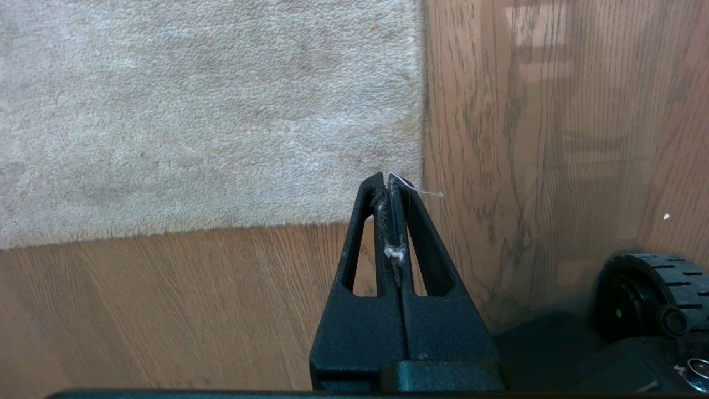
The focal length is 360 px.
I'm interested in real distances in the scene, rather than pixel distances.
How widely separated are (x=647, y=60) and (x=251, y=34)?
1.411 feet

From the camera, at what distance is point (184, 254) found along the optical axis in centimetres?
51.4

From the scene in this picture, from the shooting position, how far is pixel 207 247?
0.506 meters

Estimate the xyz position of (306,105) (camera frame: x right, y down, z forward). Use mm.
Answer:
(-54, -117, 405)

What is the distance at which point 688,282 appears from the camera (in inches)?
14.99

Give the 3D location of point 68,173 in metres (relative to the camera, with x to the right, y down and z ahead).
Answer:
(-0.371, -0.045, 0.463)

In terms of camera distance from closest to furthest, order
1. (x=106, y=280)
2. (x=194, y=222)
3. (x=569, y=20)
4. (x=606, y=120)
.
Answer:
(x=569, y=20) < (x=606, y=120) < (x=194, y=222) < (x=106, y=280)

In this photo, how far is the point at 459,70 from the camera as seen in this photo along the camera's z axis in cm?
39.5

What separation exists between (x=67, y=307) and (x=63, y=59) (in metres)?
0.399

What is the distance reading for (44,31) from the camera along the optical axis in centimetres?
38.8

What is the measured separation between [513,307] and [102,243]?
0.613 meters

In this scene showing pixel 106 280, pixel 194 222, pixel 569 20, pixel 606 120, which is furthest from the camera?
pixel 106 280

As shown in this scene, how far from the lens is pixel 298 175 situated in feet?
1.424

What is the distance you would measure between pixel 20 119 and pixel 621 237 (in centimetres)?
78.2

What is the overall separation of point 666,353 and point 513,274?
200 mm

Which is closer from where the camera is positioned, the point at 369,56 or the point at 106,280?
the point at 369,56

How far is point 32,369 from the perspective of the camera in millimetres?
634

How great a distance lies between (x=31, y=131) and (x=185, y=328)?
0.346m

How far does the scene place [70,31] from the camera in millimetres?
387

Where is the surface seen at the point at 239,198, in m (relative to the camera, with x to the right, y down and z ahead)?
(-0.145, -0.012, 0.456)

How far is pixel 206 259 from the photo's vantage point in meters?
0.515

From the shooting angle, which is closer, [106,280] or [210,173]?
[210,173]

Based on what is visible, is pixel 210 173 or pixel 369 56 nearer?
pixel 369 56
